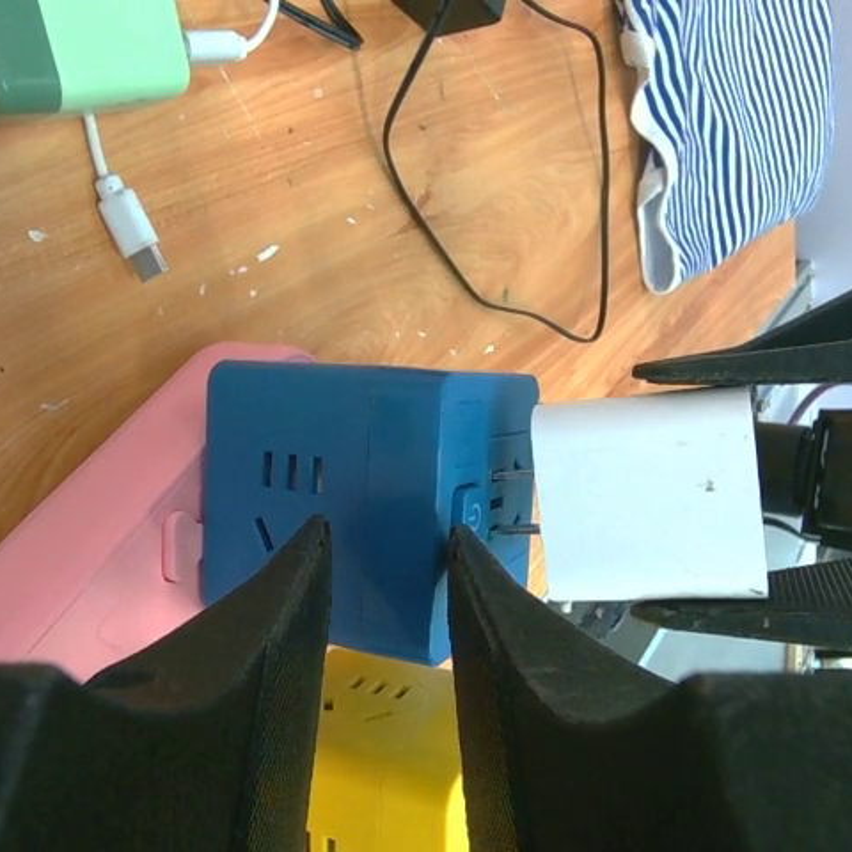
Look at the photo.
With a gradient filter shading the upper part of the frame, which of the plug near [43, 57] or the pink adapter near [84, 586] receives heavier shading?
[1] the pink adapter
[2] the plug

2

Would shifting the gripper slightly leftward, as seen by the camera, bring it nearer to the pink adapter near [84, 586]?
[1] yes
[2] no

1

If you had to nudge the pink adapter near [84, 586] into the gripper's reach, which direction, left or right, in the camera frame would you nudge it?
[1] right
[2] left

1

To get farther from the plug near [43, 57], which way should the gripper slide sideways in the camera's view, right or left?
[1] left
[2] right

2

